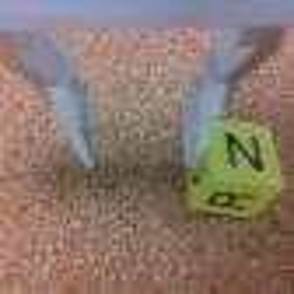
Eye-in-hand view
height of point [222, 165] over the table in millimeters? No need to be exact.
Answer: 41 millimeters
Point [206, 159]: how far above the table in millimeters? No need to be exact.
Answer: 37 millimeters
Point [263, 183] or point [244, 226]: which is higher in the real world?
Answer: point [263, 183]
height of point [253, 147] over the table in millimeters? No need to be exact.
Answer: 39 millimeters
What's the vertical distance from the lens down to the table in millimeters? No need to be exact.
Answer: 180 millimeters
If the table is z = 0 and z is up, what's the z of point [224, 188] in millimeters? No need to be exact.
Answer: 32 millimeters
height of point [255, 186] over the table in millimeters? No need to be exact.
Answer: 36 millimeters
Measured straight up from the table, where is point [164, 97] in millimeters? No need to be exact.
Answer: 0 millimeters
